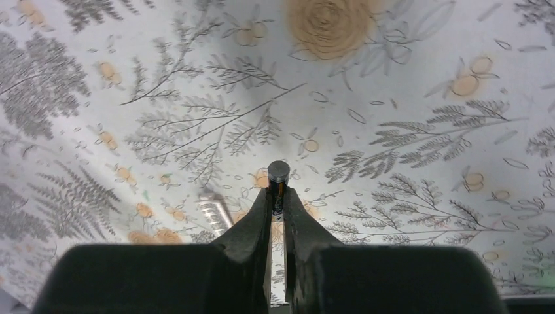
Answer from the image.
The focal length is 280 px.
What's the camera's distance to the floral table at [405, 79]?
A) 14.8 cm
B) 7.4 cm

A)

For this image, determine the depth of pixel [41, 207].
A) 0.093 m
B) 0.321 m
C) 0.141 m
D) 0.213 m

B)

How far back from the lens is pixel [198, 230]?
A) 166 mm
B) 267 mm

B)

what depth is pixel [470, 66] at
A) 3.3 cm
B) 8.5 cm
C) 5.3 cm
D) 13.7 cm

D)

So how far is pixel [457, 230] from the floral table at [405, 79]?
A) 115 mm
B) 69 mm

A)

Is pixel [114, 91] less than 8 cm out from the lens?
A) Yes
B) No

B)

